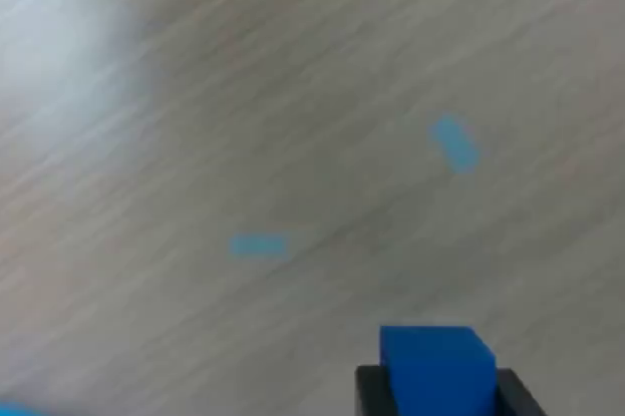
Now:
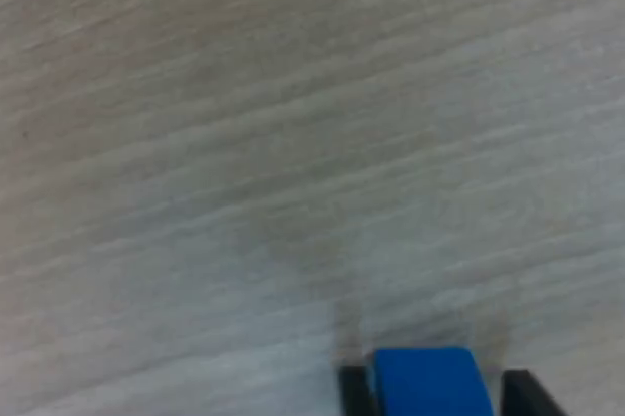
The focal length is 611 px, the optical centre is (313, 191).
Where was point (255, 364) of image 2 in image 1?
out of view
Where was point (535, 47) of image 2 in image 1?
out of view
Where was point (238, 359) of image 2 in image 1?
out of view
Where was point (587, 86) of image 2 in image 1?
out of view
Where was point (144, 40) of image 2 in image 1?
out of view
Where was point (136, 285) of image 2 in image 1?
out of view
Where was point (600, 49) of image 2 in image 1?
out of view
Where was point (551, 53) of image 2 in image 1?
out of view
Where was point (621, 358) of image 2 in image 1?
out of view
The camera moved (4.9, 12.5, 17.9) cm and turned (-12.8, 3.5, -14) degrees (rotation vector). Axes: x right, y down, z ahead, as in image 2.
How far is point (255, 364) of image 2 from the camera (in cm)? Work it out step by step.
In image 1: out of view, so can't triangulate
Depth by eye ≈ 16.6 cm
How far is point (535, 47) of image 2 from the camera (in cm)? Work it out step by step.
In image 1: out of view, so can't triangulate
Depth by eye ≈ 13.4 cm
